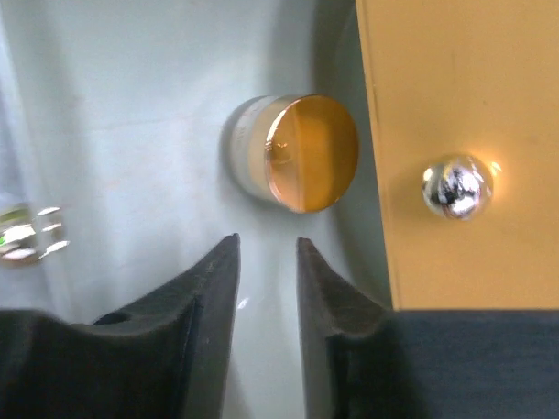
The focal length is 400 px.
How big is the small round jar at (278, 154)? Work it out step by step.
True size ≈ 6.3 cm
Endpoints: (230, 156), (358, 152)
Apparent size = sqrt((358 - 230)^2 + (156 - 152)^2) = 128 px
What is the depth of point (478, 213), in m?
0.130
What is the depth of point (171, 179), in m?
0.200
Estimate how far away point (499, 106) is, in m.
0.123
